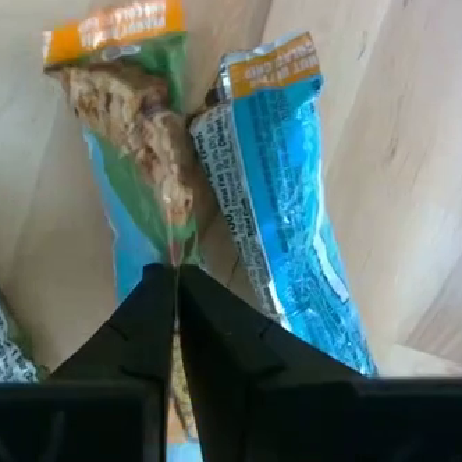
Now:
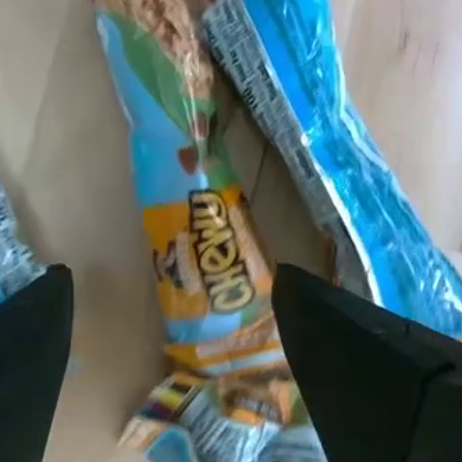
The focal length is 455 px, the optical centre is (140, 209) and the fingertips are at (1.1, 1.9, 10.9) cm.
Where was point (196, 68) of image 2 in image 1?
[175, 193]
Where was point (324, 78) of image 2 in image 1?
[302, 222]
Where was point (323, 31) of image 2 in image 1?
[309, 173]
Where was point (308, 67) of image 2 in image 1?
[286, 213]
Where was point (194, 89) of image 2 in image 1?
[172, 214]
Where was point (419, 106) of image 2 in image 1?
[394, 214]
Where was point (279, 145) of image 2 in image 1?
[249, 275]
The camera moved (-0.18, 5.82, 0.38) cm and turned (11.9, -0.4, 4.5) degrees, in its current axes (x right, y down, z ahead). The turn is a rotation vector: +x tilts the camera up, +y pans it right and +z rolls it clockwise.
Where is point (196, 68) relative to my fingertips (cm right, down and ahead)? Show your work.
Match in image 1: (175, 193)
Lens distortion: small
Without the rotation = (175, 193) rotated by (-11.9, 0.4, -4.5) degrees = (181, 285)
Shift in y = 285 − 68 = 217 px
Pixels from centre = 285 − 209 = 76 px
Depth = (focal length × move down − pixels from centre × move ahead) / shift = (455 × 5.82 − 76 × 0.38) / 217 = (2648.1 − 28.88) / 217 = 2619.22 / 217 = 12.1 cm
Right of the camera = (x − centre x) × depth / focal length = (196 − 140) × 12.1 / 455 = 1.5 cm
Down from the camera = (y − centre y) × depth / focal length = (68 − 209) × 12.1 / 455 = -3.7 cm
From the fingertips = (right, down, depth) − fingertips = (1.5, -3.7, 12.1) − (1.1, 1.9, 10.9) = (0.4, -5.6, 1.2) cm
Would closing now pinch that exact spot? no
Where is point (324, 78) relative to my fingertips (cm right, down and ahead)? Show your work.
Match in image 1: (302, 222)
Lens distortion: small
Without the rotation = (302, 222) rotated by (-11.9, 0.4, -4.5) degrees = (314, 305)
Shift in y = 305 − 78 = 227 px
Pixels from centre = 305 − 209 = 96 px
Depth = (focal length × move down − pixels from centre × move ahead) / shift = (455 × 5.82 − 96 × 0.38) / 227 = (2648.1 − 36.48) / 227 = 2611.62 / 227 = 11.5 cm
Right of the camera = (x − centre x) × depth / focal length = (324 − 140) × 11.5 / 455 = 4.7 cm
Down from the camera = (y − centre y) × depth / focal length = (78 − 209) × 11.5 / 455 = -3.3 cm
From the fingertips = (right, down, depth) − fingertips = (4.7, -3.3, 11.5) − (1.1, 1.9, 10.9) = (3.6, -5.2, 0.6) cm
Would closing now pinch that exact spot? no
